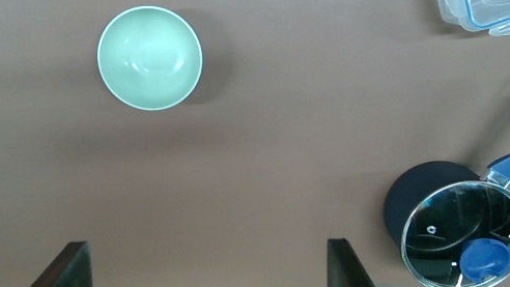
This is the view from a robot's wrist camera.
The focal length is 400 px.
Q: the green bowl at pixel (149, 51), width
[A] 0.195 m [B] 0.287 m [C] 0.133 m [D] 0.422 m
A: [C] 0.133 m
